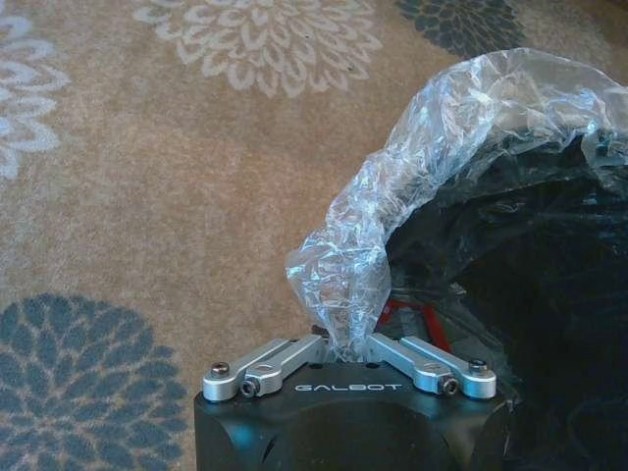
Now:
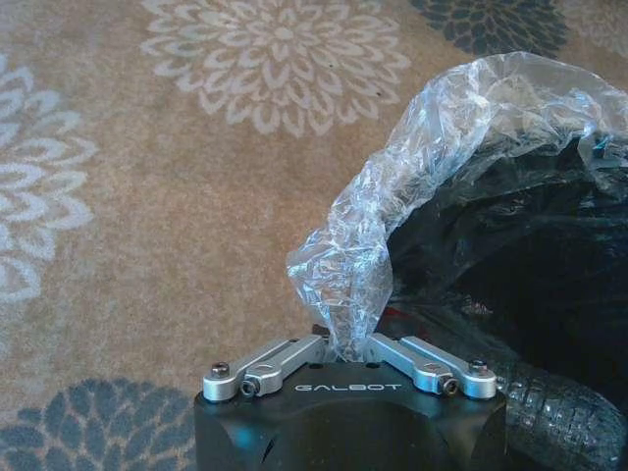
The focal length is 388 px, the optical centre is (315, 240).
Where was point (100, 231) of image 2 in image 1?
[66, 157]
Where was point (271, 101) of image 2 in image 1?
[247, 61]
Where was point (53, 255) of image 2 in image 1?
[15, 174]
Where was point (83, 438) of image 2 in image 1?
[35, 347]
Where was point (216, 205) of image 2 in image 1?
[185, 148]
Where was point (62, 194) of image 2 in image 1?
[29, 118]
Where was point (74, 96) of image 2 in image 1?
[47, 26]
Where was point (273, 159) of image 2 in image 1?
[244, 113]
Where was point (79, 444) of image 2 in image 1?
[31, 352]
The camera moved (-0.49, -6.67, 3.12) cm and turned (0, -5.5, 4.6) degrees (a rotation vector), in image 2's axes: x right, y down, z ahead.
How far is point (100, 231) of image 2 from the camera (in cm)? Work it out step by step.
Same point in image 1: (66, 157)
Lens distortion: small
Without the rotation = (66, 157) rotated by (0, 5.5, -4.6) degrees = (110, 179)
Shift in y = 179 - 231 = -52 px
Pixels from centre = 179 - 240 = -61 px
Depth = (focal length * move down - pixels from centre * move ahead) / shift = (388 * (-6.67) - (-61) * 3.12) / (-52) = (-2587.96 - (-190.32)) / (-52) = -2397.64 / (-52) = 46.1 cm
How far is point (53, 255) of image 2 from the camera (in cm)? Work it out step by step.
Same point in image 1: (15, 174)
Lens distortion: small
Without the rotation = (15, 174) rotated by (0, 5.5, -4.6) degrees = (67, 200)
Shift in y = 200 - 255 = -55 px
Pixels from centre = 200 - 240 = -40 px
Depth = (focal length * move down - pixels from centre * move ahead) / shift = (388 * (-6.67) - (-40) * 3.12) / (-55) = (-2587.96 - (-124.8)) / (-55) = -2463.16 / (-55) = 44.8 cm
